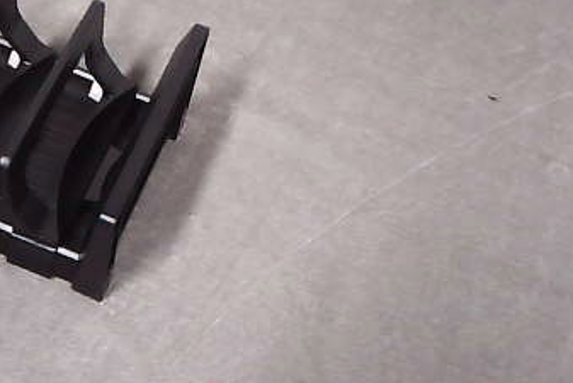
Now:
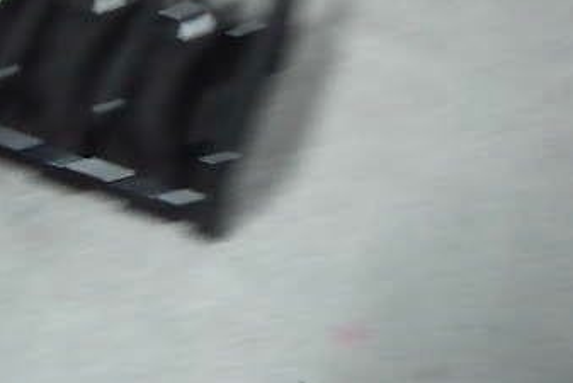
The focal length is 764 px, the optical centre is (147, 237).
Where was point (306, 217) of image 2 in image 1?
[186, 279]
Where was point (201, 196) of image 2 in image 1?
[90, 252]
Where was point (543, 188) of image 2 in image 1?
[402, 266]
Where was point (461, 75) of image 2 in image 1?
[336, 157]
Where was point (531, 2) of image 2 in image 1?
[402, 95]
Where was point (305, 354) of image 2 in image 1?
out of view
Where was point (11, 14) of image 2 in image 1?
out of view
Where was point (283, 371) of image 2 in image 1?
out of view
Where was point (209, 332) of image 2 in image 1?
out of view
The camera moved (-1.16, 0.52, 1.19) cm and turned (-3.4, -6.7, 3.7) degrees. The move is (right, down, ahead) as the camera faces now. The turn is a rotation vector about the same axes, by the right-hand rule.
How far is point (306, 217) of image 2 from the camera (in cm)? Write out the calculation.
Same point in image 1: (186, 279)
Lens distortion: small
With the camera's turn undone = (186, 279) rotated by (3.4, 6.7, -3.7) degrees = (278, 228)
Shift in x = 278 − 306 = -28 px
Pixels from centre = 278 − 147 = 131 px
Depth = (focal length × move right − pixels from centre × move ahead) / shift = (764 × (-1.16) − 131 × 1.19) / (-28) = (-886.24 − 155.89) / (-28) = -1042.13 / (-28) = 37.2 cm
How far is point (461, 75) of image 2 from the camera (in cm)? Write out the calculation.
Same point in image 1: (336, 157)
Lens distortion: small
With the camera's turn undone = (336, 157) rotated by (3.4, 6.7, -3.7) degrees = (429, 91)
Shift in x = 429 − 461 = -32 px
Pixels from centre = 429 − 147 = 282 px
Depth = (focal length × move right − pixels from centre × move ahead) / shift = (764 × (-1.16) − 282 × 1.19) / (-32) = (-886.24 − 335.58) / (-32) = -1221.82 / (-32) = 38.2 cm
